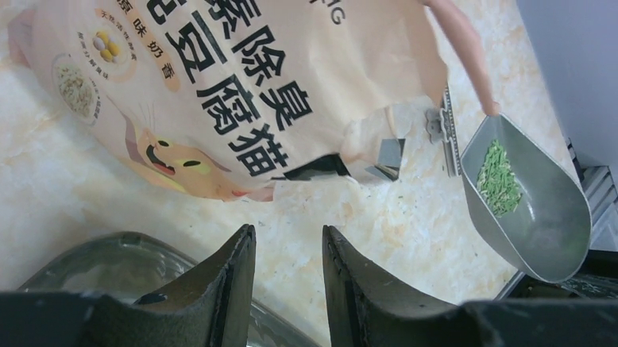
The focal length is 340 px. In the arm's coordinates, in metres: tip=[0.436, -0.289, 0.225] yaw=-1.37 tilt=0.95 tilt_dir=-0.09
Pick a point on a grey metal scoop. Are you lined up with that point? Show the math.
Grey metal scoop: at (538, 236)
Where the gripper would land if it went straight down: (211, 215)
Offset right in the image ≈ 0.229 m
Offset up in the image ≈ -0.013 m
Image right, in the arm's axes = (cos(yaw), sin(yaw)) = (cos(-1.37), sin(-1.37)) = (0.199, -0.980)
Image up, in the arm's axes = (-sin(yaw), cos(yaw)) = (0.980, 0.199)
Move = offset right × image right + offset up × image up = 0.229 × (0.199, -0.980) + (-0.013) × (0.980, 0.199) = (0.033, -0.227) m
Goal = tip + move = (0.436, -0.289) + (0.033, -0.227) = (0.469, -0.516) m
Distance to move = √(0.033² + (-0.227)²) = 0.229 m
Lined up (within 0.02 m)? 0.229 ≥ 0.02, so no
